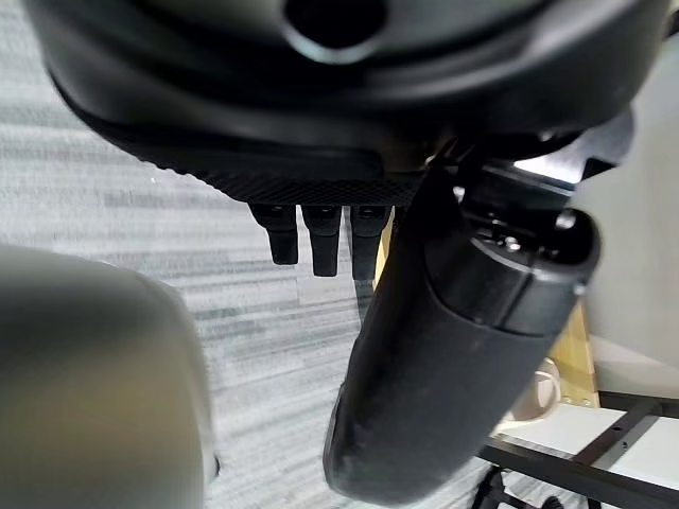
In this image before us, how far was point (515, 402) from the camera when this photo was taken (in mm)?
72

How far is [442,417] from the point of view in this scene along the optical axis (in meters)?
0.07

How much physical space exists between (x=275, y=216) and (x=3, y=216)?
0.58 metres

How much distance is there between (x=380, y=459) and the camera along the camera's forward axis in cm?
8.2

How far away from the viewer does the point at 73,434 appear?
0.16 metres

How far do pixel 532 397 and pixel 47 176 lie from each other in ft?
2.73

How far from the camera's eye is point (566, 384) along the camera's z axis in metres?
0.58

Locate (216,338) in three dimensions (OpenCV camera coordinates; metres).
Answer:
(-0.254, 0.131, 0.588)

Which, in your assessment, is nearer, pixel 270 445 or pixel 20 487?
pixel 20 487

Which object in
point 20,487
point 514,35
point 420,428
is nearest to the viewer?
point 514,35

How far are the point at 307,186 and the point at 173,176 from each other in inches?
23.99

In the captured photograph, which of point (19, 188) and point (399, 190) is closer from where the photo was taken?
point (399, 190)

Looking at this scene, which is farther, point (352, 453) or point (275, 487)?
point (275, 487)

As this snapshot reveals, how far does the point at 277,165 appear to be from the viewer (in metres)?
0.06

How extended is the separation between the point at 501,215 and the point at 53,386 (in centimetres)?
22.1

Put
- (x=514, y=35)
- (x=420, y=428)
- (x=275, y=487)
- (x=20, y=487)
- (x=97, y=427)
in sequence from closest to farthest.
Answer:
(x=514, y=35) < (x=420, y=428) < (x=20, y=487) < (x=97, y=427) < (x=275, y=487)

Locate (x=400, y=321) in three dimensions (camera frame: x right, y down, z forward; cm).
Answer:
(0.9, 1.1, 6.5)

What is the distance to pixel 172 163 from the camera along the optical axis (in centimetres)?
6.3

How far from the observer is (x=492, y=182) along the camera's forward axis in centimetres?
5.6

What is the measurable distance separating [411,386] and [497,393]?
0.057 feet

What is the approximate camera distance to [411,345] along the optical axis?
65 mm

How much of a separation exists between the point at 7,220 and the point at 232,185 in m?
0.61

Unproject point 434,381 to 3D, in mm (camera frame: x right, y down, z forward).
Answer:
(16, 24, 66)
